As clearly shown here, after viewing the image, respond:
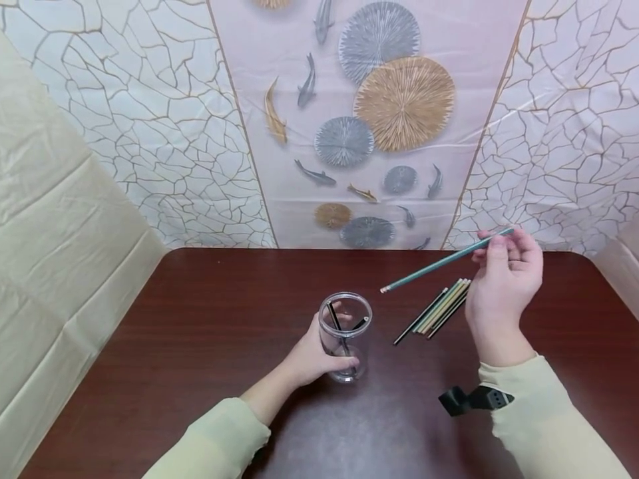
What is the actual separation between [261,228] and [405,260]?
1.134ft

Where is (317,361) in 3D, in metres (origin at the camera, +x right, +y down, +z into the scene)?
(-0.003, 0.191, 0.457)

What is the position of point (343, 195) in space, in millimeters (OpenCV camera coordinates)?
(47, -97, 631)

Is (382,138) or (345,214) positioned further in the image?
(345,214)

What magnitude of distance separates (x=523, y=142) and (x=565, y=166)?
0.108 m

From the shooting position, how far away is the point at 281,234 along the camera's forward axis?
2.516ft

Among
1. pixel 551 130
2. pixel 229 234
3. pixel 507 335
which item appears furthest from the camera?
pixel 229 234

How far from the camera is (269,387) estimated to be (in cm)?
42.7

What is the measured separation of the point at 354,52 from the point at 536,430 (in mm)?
526

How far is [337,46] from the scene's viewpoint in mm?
428

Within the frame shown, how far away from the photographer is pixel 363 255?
2.590 feet

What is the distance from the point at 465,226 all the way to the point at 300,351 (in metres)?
0.449

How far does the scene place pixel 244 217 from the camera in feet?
2.319

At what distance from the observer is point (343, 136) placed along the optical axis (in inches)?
20.80

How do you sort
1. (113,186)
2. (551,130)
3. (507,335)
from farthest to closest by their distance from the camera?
(113,186) → (551,130) → (507,335)

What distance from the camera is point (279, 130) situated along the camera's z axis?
1.743 feet

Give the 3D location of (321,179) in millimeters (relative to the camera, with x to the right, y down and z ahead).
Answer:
(4, -124, 603)

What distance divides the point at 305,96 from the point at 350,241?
370mm

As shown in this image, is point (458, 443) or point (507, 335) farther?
point (458, 443)

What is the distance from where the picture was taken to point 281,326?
642 millimetres

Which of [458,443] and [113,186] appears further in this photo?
[113,186]

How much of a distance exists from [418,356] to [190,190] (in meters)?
0.553

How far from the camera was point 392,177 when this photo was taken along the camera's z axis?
0.586 metres
